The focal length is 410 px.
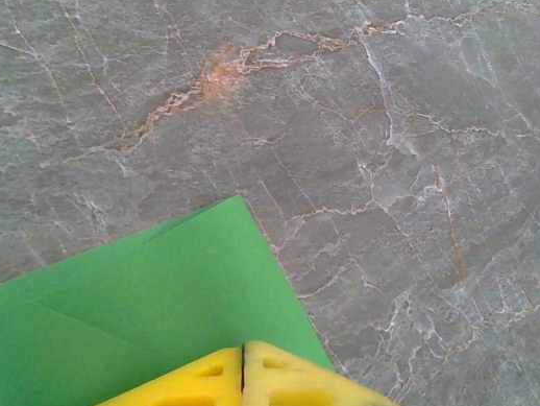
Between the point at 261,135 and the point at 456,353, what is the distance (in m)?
0.09

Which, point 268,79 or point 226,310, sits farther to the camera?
point 268,79

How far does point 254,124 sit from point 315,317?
5.6 centimetres

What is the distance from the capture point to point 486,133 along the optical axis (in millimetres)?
170

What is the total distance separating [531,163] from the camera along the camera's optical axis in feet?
0.59

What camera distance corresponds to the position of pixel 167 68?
0.11 m

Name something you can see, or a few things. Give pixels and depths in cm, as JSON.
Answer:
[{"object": "paper plane", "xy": [126, 308], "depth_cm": 8.4}]

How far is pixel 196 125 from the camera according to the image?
0.11 metres

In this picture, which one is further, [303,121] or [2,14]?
[303,121]

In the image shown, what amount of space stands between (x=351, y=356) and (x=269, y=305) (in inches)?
1.16

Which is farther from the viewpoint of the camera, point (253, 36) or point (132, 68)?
point (253, 36)

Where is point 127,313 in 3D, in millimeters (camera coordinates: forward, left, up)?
(84, 30, -23)

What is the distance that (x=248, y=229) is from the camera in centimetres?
10.5

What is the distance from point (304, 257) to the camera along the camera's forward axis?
0.11 meters

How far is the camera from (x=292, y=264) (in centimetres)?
11.0

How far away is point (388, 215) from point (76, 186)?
0.09m

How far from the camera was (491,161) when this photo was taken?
0.17m

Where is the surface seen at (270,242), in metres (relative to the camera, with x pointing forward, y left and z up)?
(0.109, 0.000, -0.011)
